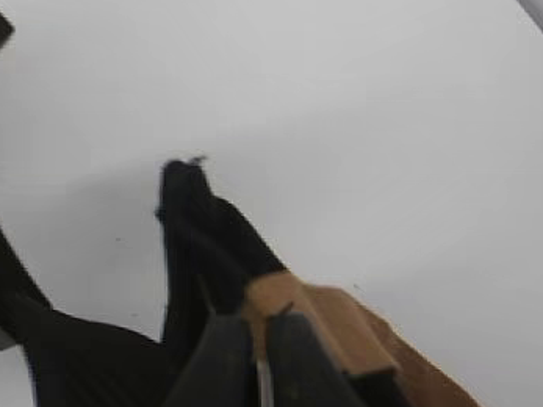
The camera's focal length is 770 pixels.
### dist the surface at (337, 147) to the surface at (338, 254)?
6.6 cm

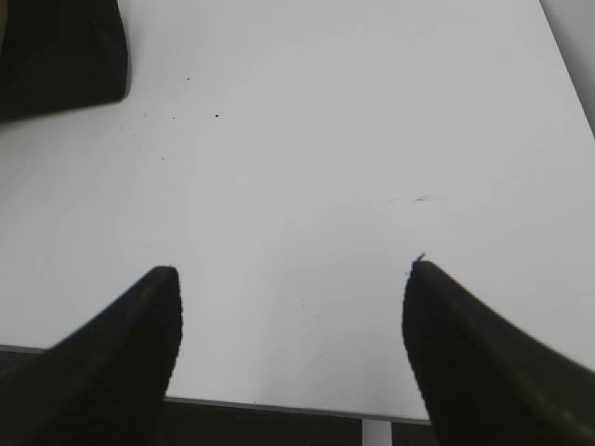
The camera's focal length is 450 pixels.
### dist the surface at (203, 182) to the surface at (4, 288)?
16.9 cm

